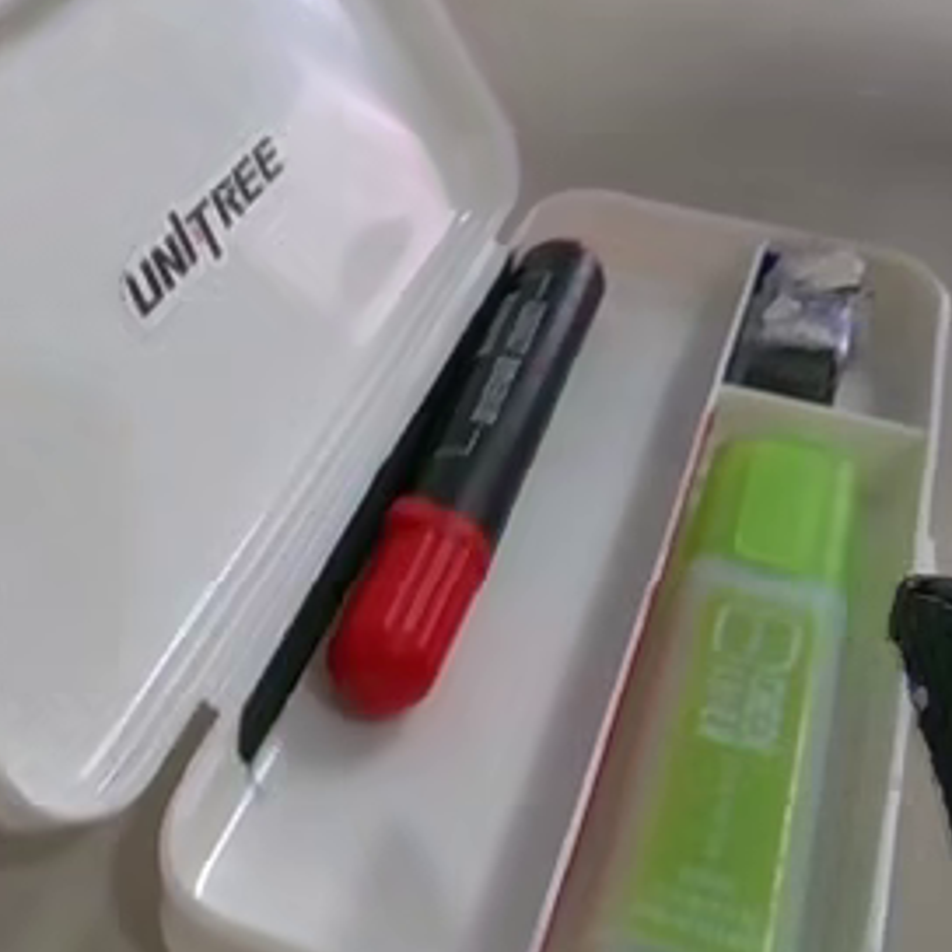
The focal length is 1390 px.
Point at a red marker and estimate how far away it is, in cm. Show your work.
Location: (453, 526)
Opposite edges: (425, 458), (514, 499)
Span in pixels = sqrt((514 - 425)**2 + (499 - 458)**2) = 98 px
Real span ~ 1.6 cm
Distance = focal length * real span / span in pixels = 1390 * 1.6 / 98 = 22.7 cm
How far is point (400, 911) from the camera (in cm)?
18.2
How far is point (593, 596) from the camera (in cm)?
23.1
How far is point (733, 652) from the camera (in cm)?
21.0
